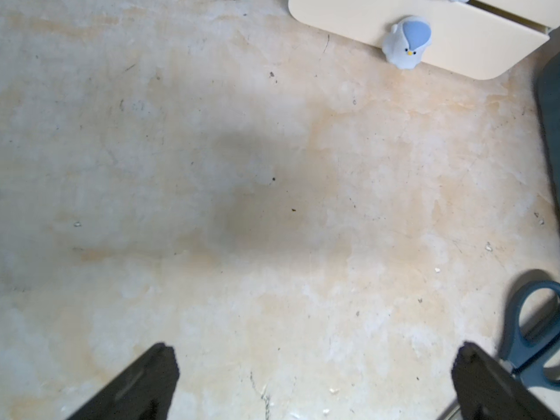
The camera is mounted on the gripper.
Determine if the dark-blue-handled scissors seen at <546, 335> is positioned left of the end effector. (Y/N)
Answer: N
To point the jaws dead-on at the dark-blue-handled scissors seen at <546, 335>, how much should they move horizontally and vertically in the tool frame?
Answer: You'd move 15.2 cm to the right and 8.4 cm down.
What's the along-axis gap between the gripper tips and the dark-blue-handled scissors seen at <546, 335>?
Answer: Close to 7.4 cm.
